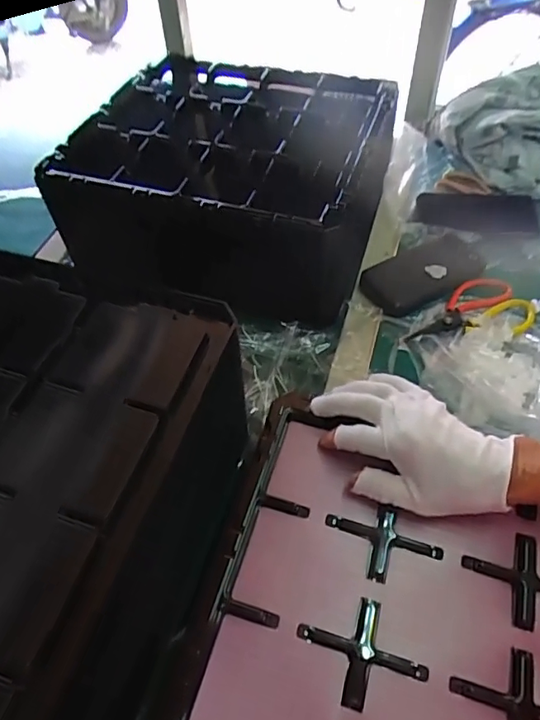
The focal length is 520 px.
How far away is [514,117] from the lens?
0.734 m

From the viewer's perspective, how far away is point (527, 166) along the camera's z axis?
0.770 m

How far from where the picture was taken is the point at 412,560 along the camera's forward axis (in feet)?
1.271

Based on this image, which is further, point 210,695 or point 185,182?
point 185,182

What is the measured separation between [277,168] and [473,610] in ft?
1.553

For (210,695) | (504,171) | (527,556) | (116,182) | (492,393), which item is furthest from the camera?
(504,171)

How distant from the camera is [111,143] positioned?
62.8 cm

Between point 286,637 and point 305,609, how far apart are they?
0.022 meters

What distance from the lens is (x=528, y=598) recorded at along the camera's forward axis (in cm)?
36.6

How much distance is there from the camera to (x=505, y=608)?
1.210 feet

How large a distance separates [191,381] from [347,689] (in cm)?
23.0

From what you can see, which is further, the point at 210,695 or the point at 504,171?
the point at 504,171

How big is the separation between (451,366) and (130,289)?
420 mm

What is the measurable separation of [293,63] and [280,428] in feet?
7.478

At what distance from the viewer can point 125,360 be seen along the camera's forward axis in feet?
1.210

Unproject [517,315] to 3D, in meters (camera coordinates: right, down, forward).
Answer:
(0.301, -0.055, 0.628)

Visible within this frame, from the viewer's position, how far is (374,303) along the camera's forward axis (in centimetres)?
63.3

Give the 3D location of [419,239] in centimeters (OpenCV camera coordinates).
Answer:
(20.6, -16.6, 71.0)

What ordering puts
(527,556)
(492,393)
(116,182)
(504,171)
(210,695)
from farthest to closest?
(504,171)
(116,182)
(492,393)
(527,556)
(210,695)

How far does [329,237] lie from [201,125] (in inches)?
11.84

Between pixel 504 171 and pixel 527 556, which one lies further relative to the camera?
pixel 504 171

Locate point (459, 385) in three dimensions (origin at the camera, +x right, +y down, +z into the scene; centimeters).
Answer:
(19.2, 2.5, 52.1)

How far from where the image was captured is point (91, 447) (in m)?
0.345
